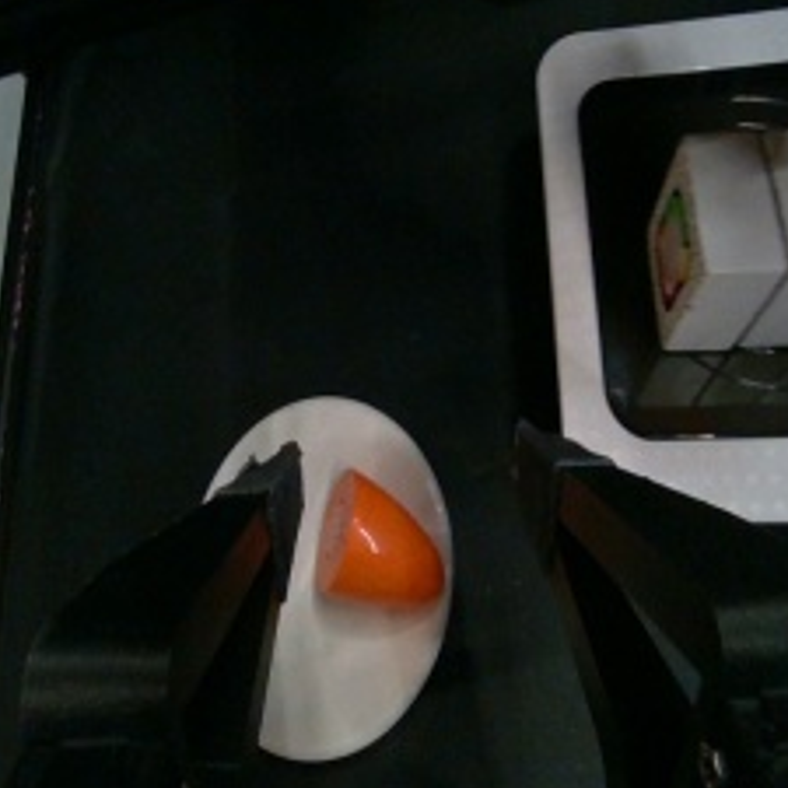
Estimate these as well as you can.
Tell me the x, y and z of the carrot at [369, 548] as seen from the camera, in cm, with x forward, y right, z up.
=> (18.6, -0.5, -3.9)
